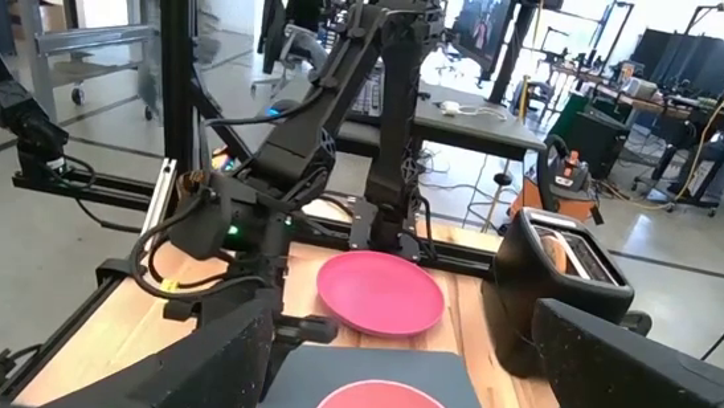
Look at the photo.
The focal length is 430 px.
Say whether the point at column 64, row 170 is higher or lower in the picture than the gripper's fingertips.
Higher

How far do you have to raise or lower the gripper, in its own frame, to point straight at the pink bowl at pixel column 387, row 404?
Down 9.6 inches

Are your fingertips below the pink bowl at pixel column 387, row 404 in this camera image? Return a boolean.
False

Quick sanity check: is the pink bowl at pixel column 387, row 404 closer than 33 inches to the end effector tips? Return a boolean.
True

